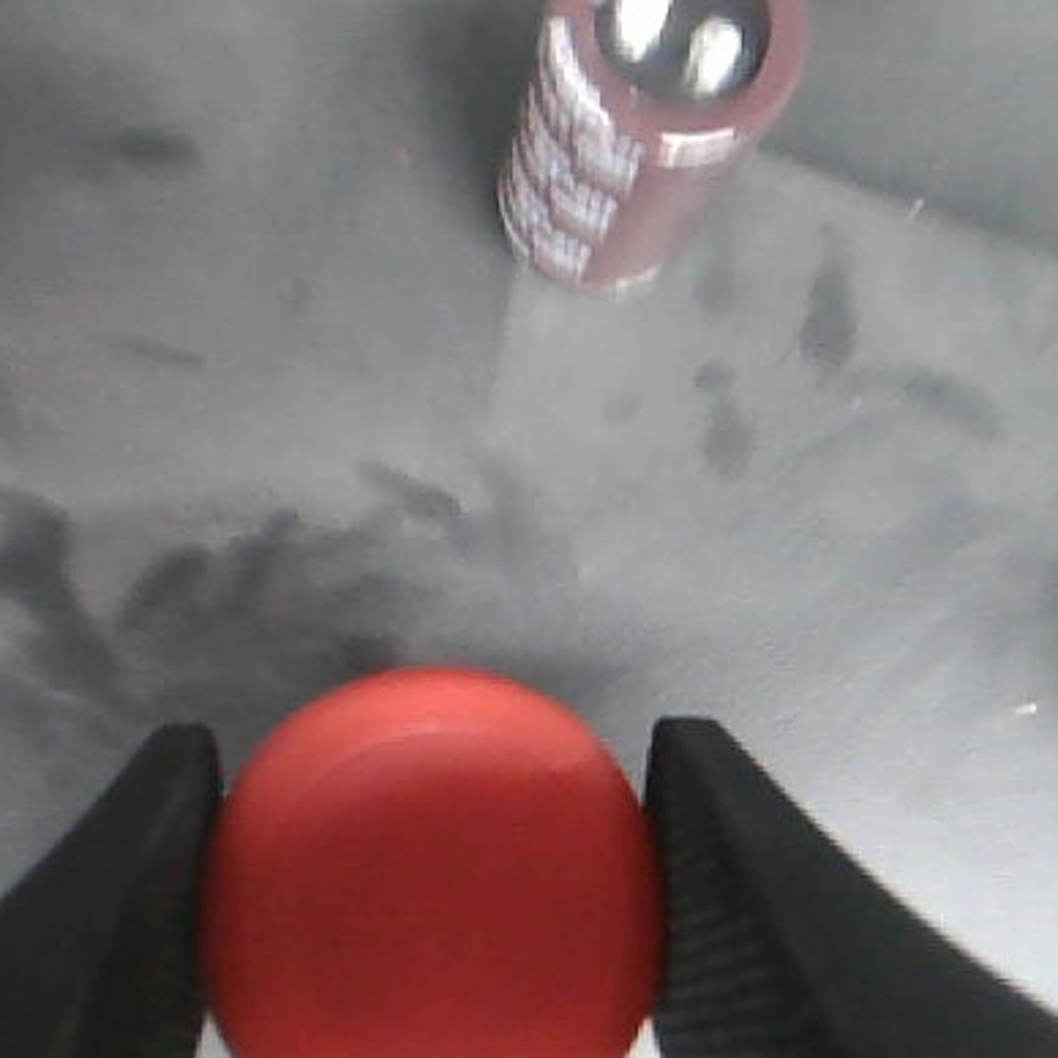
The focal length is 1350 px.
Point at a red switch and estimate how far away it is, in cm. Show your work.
Position in the image: (429, 917)
Edges: (203, 920), (661, 920)
Span in pixels = 661 - 203 = 458 px
Physical span ~ 3.3 cm
Distance from the camera = focal length * physical span / span in pixels = 1350 * 3.3 / 458 = 9.7 cm
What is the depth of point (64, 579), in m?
0.210
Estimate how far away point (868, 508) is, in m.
0.221
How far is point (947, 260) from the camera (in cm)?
23.1
